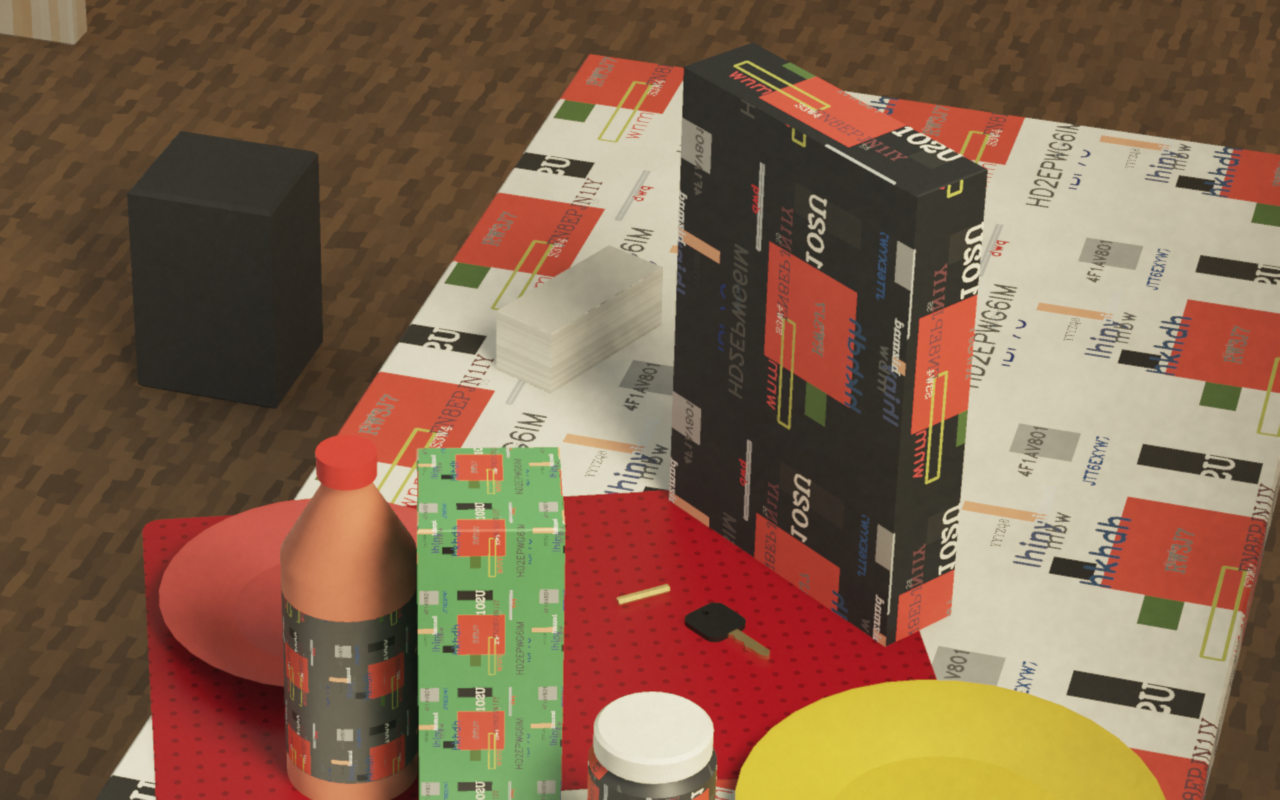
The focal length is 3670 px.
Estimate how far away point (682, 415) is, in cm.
207.2
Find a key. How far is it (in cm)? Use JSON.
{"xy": [723, 627], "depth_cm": 199.9}
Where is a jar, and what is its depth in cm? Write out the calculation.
Position in the image: (652, 750)
Opposite edges: (591, 746), (712, 746)
Apparent size = 712 − 591 = 121 px
True size ≈ 5.7 cm
Distance = focal length × true size ÷ apparent size = 3670 × 5.7 ÷ 121 = 172.9 cm
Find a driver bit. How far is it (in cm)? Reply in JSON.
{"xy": [642, 594], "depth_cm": 202.4}
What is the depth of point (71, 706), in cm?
300.6
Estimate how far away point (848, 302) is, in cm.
191.9
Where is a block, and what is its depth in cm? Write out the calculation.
Position in the image: (579, 318)
Opposite edges: (496, 368), (662, 268)
Apparent size = √((662 − 496)² + (368 − 268)²) = 194 px
True size ≈ 12.2 cm
Distance = focal length × true size ÷ apparent size = 3670 × 12.2 ÷ 194 = 230.8 cm
